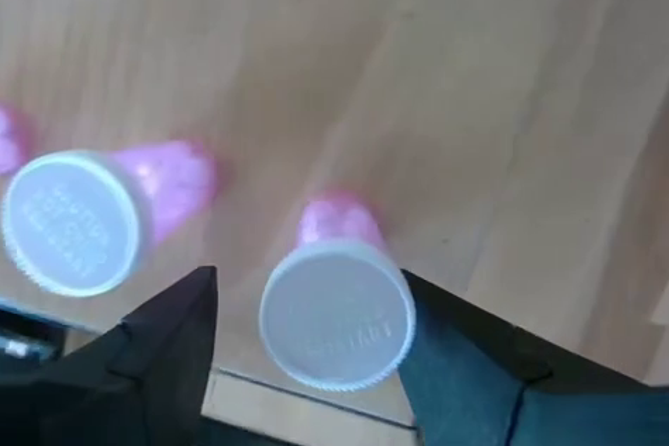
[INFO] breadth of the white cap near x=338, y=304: 2.6 centimetres
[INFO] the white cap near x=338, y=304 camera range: 7.6 centimetres
